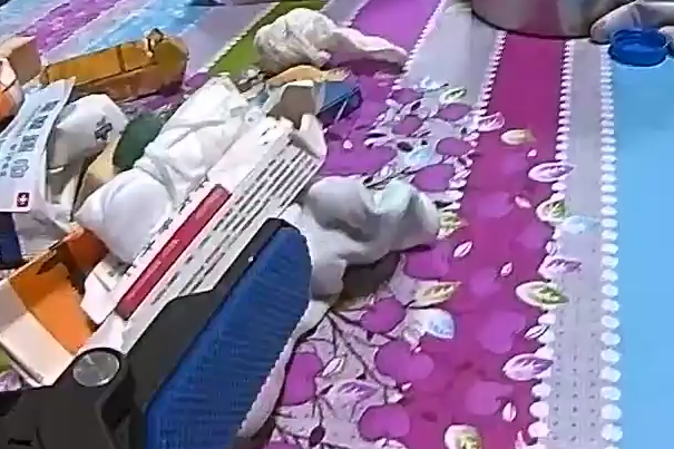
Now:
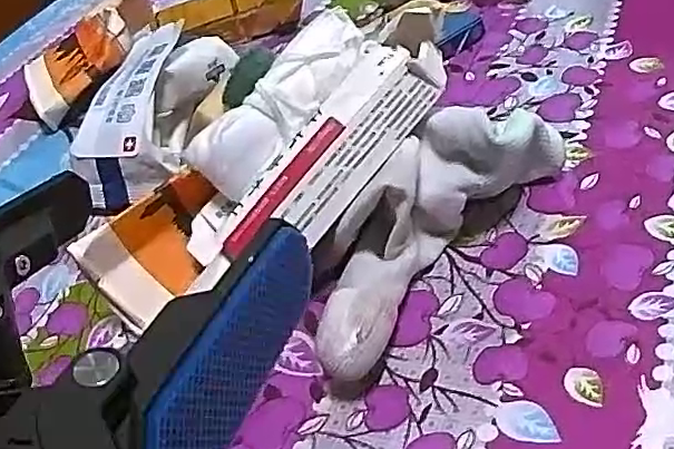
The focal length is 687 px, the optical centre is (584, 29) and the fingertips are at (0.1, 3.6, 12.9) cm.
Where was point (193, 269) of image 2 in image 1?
[87, 326]
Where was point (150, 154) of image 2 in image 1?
[43, 210]
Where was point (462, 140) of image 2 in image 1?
[342, 209]
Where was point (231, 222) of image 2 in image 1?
[124, 282]
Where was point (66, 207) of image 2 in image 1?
out of view
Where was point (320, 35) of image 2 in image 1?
[207, 103]
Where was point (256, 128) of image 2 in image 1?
[146, 191]
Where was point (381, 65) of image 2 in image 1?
[265, 135]
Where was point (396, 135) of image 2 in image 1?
[279, 203]
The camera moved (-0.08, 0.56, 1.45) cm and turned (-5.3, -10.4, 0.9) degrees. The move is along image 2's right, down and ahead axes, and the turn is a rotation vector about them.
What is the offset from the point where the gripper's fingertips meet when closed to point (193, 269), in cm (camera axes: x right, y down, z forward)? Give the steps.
In image 1: (87, 326)
Lens distortion: too large to triangulate
Estimated depth: about 22.8 cm
Right of the camera: about -15.5 cm
Down from the camera: about 9.5 cm
Offset = (right, down, depth) - fingertips = (-15.5, 9.5, 22.8) - (0.1, 3.6, 12.9) = (-15.6, 5.9, 9.9) cm
Between the fingers? no
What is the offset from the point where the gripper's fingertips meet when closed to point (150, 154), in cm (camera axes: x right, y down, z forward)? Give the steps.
In image 1: (43, 210)
Lens distortion: too large to triangulate
Estimated depth: about 26.4 cm
Right of the camera: about -19.8 cm
Down from the camera: about 5.7 cm
Offset = (right, down, depth) - fingertips = (-19.8, 5.7, 26.4) - (0.1, 3.6, 12.9) = (-19.9, 2.1, 13.5) cm
Between the fingers? no
